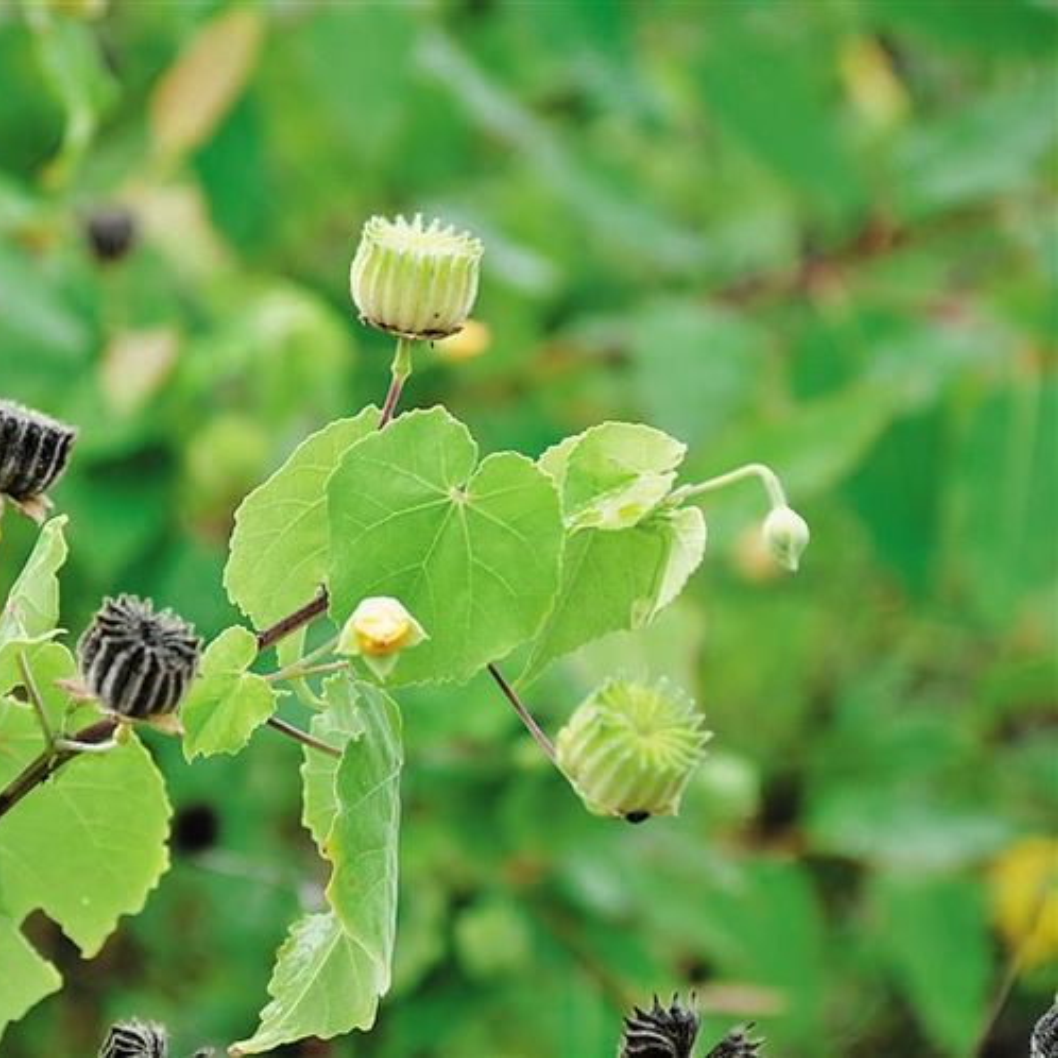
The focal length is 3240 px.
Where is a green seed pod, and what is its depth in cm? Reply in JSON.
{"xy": [632, 748], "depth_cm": 41.3}
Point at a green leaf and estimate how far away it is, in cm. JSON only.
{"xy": [355, 893], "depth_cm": 40.7}
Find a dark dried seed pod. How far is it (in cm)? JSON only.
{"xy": [9, 445], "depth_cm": 43.5}
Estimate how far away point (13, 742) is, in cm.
43.9
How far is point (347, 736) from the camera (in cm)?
41.9
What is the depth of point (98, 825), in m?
0.44
